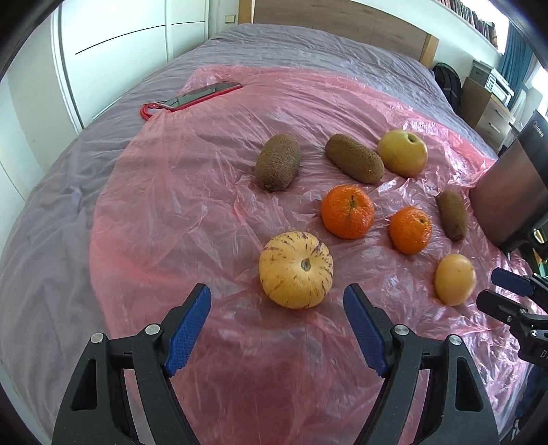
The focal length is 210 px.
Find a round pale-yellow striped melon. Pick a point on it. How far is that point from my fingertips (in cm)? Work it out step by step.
Where the fingertips would meet: pixel (274, 286), depth ~ 13.1 cm
Round pale-yellow striped melon: pixel (295, 269), depth ~ 12.6 cm
Forward = object depth - fingertip depth = 12.6 - 13.1 = -0.5 cm
Right of the fingertips ~ 1.3 cm
Down from the fingertips ~ -1.2 cm
Distance = sqrt(forward**2 + right**2 + down**2) = sqrt((-0.5)**2 + 1.3**2 + (-1.2)**2) = 1.8 cm
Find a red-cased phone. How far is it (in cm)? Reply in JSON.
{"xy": [202, 94], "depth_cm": 32.2}
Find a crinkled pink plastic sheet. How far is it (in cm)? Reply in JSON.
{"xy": [192, 192], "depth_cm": 17.7}
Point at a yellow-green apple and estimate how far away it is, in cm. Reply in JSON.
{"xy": [402, 153], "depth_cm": 21.8}
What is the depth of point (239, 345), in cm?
11.4
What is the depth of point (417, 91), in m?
0.603
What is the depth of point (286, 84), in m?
0.317
